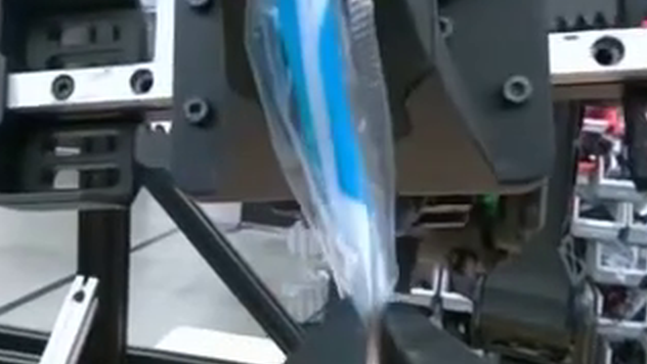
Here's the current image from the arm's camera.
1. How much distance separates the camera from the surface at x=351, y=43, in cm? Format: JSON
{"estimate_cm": 9.3}
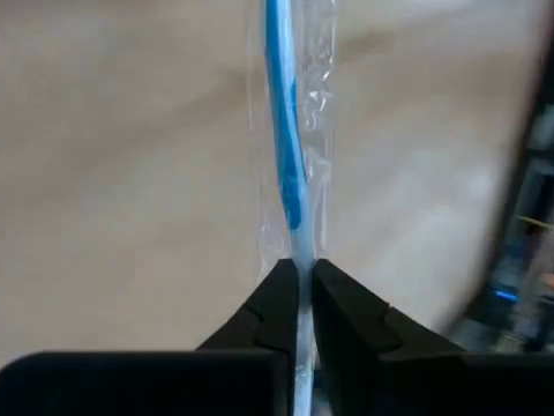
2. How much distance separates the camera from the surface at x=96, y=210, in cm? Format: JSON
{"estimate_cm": 14.5}
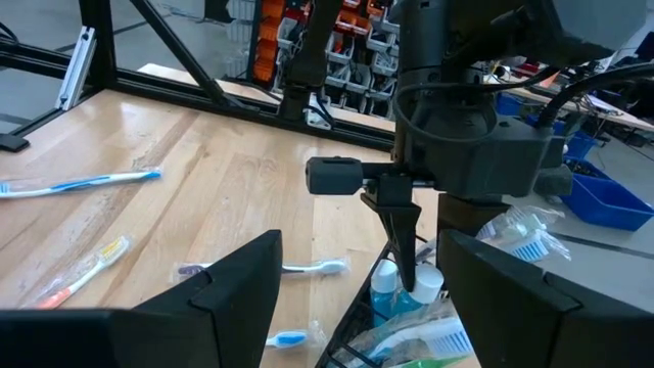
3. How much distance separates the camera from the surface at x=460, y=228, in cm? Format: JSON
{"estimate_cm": 23.9}
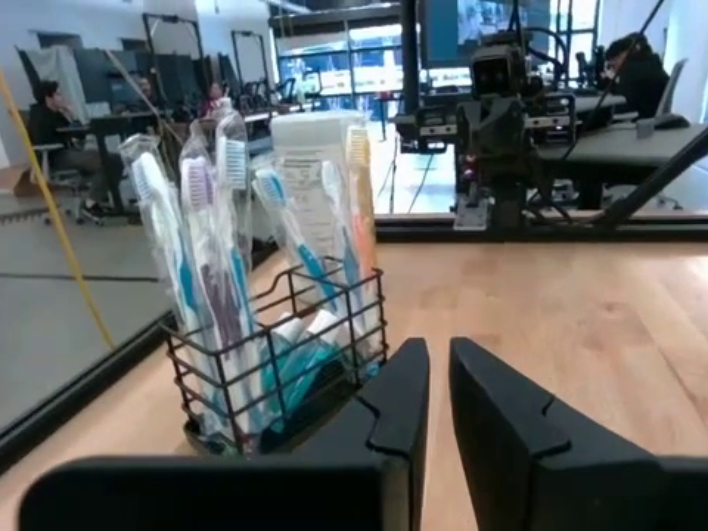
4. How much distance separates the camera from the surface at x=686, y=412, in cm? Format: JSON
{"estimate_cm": 32.2}
